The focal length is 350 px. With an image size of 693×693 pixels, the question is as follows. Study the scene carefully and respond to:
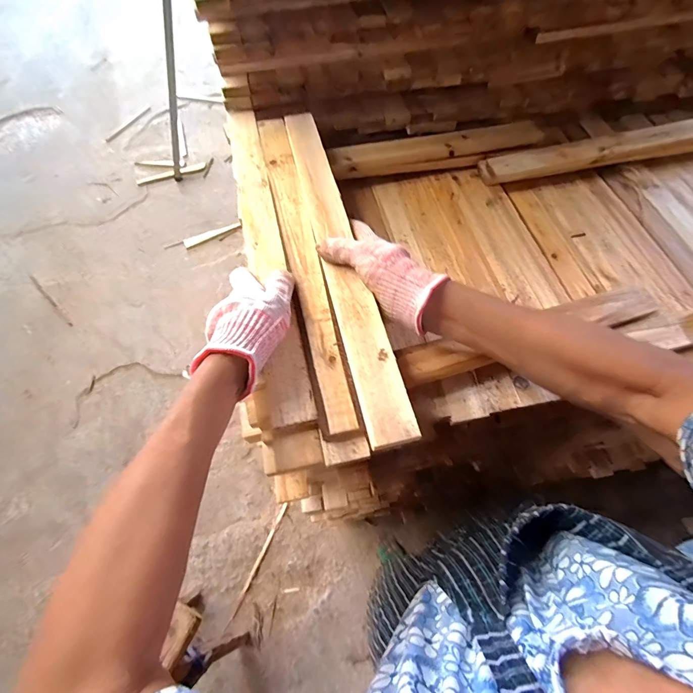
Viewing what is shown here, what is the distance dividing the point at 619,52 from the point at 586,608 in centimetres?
78.5

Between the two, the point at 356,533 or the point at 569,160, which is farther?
the point at 356,533

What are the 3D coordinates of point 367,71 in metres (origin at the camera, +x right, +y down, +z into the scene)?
(0.032, -0.426, 0.545)

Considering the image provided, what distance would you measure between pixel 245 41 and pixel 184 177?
2.019 m

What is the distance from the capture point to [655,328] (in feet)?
1.388

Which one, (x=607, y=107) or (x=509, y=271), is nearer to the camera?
(x=509, y=271)

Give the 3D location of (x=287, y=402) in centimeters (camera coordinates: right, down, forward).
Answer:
(-5.4, 5.2, 32.4)

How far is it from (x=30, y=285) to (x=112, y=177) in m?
0.882

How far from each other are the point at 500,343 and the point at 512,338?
1.3 cm

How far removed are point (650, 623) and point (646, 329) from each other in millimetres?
342

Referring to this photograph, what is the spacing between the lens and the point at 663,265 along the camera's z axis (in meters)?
0.488

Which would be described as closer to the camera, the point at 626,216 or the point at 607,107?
the point at 626,216

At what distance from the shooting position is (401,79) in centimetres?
55.4

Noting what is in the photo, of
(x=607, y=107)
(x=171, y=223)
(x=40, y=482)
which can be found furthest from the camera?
(x=171, y=223)

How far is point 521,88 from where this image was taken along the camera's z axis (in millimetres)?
599

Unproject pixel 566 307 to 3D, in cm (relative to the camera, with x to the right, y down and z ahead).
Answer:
(27.1, -4.8, 43.5)

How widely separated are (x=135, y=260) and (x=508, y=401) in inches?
80.63

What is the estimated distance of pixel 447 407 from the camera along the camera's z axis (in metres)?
0.400

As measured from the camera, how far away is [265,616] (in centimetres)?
116.0

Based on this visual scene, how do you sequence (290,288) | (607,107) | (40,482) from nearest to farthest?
(290,288), (607,107), (40,482)

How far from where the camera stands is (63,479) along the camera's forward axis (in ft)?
4.583

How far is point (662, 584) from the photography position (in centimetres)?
21.5

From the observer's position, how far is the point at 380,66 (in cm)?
54.2
